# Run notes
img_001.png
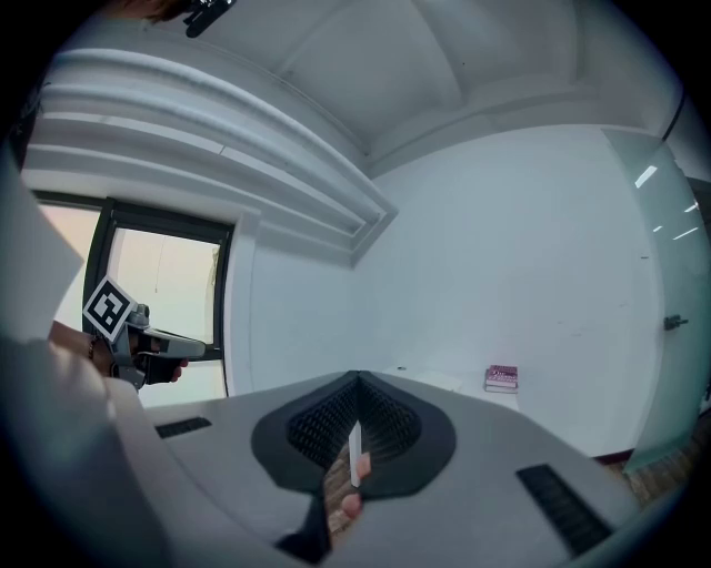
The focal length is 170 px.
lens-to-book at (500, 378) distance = 25 inches
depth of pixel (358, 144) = 69 inches
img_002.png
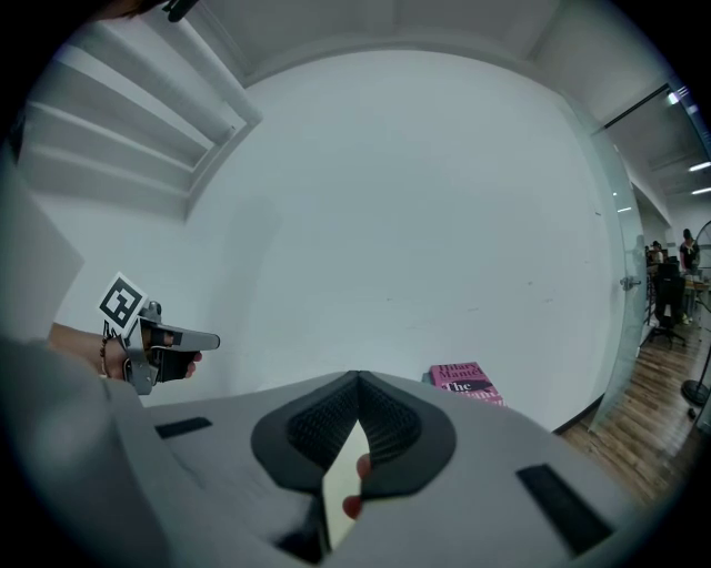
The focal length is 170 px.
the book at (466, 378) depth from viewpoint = 16 inches
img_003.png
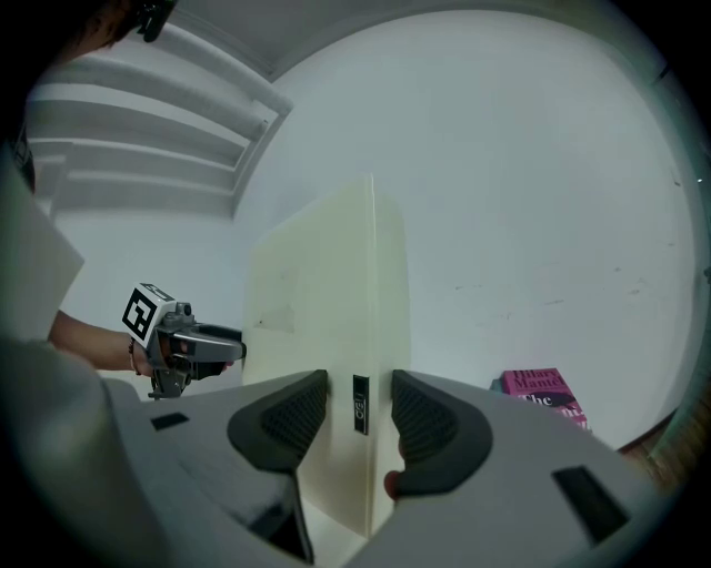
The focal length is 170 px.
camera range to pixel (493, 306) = 14 inches
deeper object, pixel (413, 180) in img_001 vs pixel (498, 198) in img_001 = Pixel (413, 180) in img_001
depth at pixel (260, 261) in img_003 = 7 inches
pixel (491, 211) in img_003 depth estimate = 14 inches
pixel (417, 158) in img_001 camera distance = 53 inches
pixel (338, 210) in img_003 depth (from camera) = 5 inches
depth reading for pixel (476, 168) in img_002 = 19 inches
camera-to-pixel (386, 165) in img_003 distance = 17 inches
